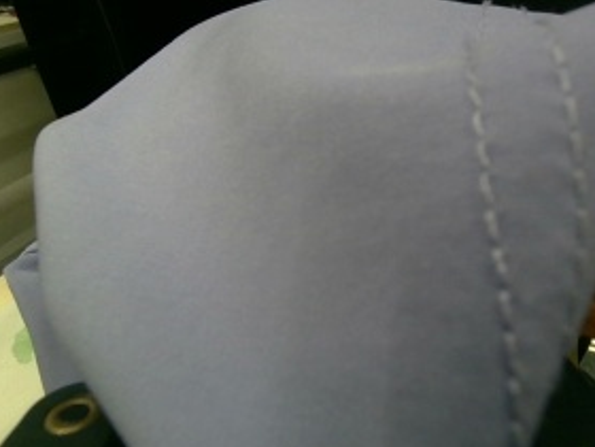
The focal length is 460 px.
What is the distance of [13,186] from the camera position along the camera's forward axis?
1532 millimetres

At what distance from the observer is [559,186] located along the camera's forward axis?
57 millimetres

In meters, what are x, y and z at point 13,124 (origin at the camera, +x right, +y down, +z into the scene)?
(-0.903, -0.315, 1.461)

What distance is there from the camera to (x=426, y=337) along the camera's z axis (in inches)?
2.25

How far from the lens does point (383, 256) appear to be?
0.060 metres

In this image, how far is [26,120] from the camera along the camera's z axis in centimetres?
149.0

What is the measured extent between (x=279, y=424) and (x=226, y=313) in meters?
0.016

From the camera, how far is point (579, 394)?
64mm

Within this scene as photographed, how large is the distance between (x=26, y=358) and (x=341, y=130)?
18.31 inches

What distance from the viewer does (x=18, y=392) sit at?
15.61 inches

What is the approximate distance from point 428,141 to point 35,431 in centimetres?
7.0

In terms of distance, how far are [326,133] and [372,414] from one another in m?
0.038

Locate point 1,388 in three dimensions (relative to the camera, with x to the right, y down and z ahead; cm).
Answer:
(-25.7, 14.3, 39.9)

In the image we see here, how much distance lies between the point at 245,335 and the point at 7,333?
48.9 centimetres

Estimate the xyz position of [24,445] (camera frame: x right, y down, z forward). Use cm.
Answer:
(-3.9, 3.1, 6.5)

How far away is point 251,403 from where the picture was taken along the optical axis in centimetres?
6.0

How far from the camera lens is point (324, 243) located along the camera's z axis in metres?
0.063
